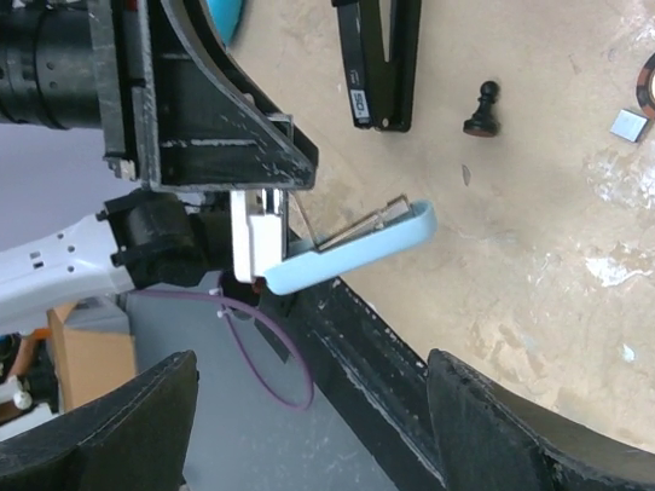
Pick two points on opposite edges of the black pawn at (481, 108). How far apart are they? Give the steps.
Actual size ≈ 3.4 cm
Endpoints: (481, 135), (482, 83)
Apparent size = sqrt((482 - 481)^2 + (135 - 83)^2) = 52 px
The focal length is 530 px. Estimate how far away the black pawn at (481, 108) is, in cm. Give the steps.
Depth = focal length * actual size / apparent size = 530 * 3.4 / 52 = 34.7 cm
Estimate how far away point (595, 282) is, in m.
0.301
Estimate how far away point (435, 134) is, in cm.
37.0
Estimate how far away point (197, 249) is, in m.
0.488
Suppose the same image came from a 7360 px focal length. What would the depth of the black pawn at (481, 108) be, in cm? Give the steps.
Depth = focal length * actual size / apparent size = 7360 * 3.4 / 52 = 481.2 cm
